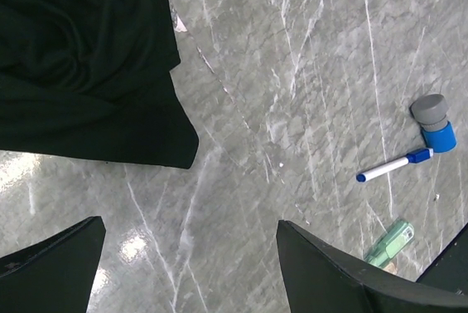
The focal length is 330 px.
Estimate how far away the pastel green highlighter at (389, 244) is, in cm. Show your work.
Physical size ≈ 2.5 cm
Endpoints: (383, 237), (397, 252)
Size in pixels = √((397 - 383)² + (252 - 237)²) = 21 px
Distance = focal length × physical size / size in pixels = 330 × 2.5 / 21 = 39.3 cm
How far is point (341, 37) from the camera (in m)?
0.335
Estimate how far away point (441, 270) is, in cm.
43.6
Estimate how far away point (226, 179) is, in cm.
30.9
